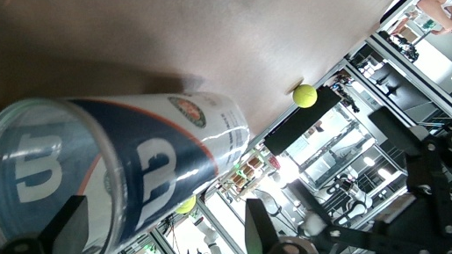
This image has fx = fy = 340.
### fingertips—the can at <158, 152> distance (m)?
0.045 meters

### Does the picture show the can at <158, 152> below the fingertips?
no

